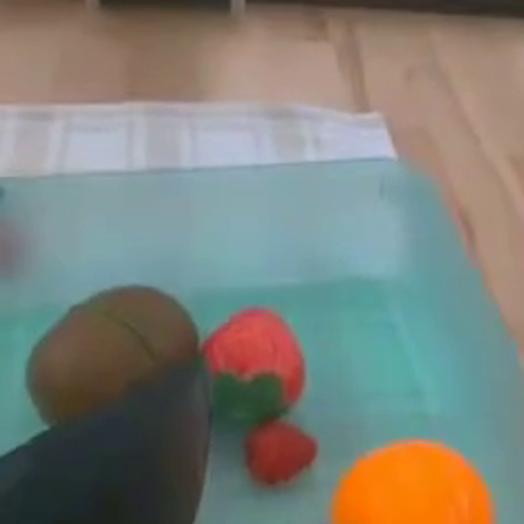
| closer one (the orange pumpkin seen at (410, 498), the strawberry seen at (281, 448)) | orange pumpkin |
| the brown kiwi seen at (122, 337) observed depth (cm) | 26.4 |
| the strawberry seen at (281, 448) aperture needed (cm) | 2.5 |
